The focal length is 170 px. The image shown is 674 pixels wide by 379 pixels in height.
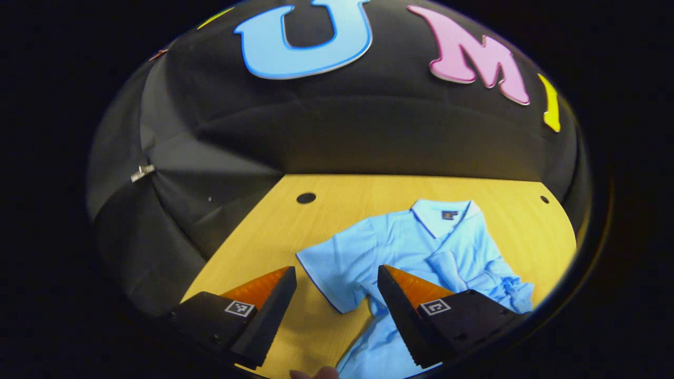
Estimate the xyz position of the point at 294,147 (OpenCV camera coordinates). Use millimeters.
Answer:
(-118, -147, 450)

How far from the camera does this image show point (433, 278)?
7.72 inches

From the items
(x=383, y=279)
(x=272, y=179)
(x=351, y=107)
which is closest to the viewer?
(x=383, y=279)

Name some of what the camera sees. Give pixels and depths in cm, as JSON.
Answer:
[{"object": "light blue shirt", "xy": [415, 247], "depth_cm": 26.9}, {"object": "worktop", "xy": [274, 231], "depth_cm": 34.8}]

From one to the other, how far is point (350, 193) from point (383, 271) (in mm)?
327

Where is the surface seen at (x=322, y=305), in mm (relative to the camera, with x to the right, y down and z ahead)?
(-19, 184, 192)

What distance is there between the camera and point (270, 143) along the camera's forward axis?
44.2cm

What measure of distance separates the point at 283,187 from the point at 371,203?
28.3cm

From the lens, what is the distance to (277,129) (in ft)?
1.315

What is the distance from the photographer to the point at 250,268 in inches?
10.07

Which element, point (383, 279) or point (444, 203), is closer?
point (383, 279)

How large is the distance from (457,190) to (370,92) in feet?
1.217

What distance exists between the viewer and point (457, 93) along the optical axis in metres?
0.237

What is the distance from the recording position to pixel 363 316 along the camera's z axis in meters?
0.168

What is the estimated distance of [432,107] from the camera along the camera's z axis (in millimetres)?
287

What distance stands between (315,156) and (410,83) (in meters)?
0.334

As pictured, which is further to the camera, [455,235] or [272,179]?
[272,179]

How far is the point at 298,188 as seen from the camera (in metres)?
0.499
